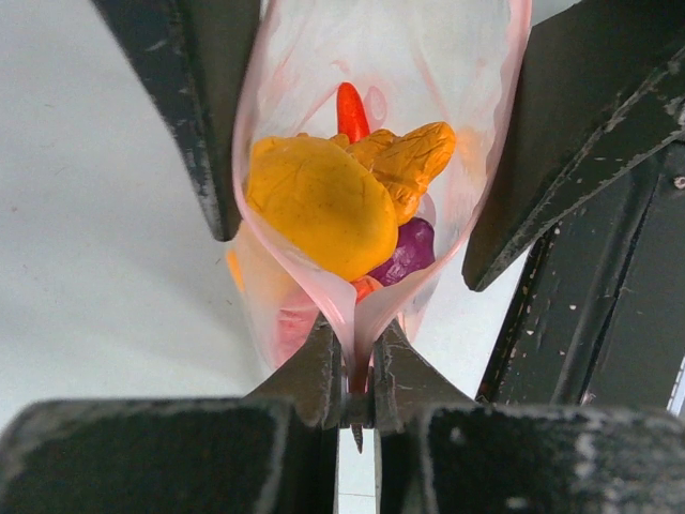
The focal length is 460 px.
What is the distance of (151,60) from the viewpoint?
8.5 cm

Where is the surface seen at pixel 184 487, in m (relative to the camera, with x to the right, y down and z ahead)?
(-0.010, 0.015, 0.031)

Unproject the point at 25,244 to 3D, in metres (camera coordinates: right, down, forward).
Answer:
(-0.295, -0.011, 0.443)

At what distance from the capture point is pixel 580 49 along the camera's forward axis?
0.094 meters

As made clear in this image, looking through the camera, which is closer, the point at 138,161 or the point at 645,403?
the point at 645,403

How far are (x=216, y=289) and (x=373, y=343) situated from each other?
0.314m

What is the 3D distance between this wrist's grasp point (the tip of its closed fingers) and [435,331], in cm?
23.5

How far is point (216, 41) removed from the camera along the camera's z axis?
0.094m

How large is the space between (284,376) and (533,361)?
0.312 metres

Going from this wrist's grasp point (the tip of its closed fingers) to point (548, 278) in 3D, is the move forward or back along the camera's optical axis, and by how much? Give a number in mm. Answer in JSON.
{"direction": "forward", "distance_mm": 207}

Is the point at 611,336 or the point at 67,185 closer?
the point at 611,336

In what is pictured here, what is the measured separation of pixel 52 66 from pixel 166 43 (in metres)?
0.478

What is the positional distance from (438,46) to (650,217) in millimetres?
229

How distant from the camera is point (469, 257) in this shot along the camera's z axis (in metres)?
0.142

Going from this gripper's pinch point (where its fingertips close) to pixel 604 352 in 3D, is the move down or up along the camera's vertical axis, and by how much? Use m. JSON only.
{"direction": "down", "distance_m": 0.054}

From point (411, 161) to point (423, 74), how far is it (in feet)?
0.762

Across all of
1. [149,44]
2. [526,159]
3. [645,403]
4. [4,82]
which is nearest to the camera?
[149,44]

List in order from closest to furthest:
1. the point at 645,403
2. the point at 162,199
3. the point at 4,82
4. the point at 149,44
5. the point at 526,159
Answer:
the point at 149,44, the point at 526,159, the point at 645,403, the point at 162,199, the point at 4,82

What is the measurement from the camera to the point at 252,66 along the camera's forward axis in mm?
122

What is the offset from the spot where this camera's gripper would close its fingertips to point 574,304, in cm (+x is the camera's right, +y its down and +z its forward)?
(17.5, 1.8, 20.1)

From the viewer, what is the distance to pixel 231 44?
0.103 meters

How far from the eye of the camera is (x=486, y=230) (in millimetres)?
131

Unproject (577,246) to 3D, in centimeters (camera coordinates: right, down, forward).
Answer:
(18.7, -0.8, 35.5)

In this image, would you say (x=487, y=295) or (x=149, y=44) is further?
(x=487, y=295)

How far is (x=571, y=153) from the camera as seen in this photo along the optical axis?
0.295 feet

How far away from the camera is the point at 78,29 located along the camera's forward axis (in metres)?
0.461

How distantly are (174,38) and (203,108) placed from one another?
16 millimetres
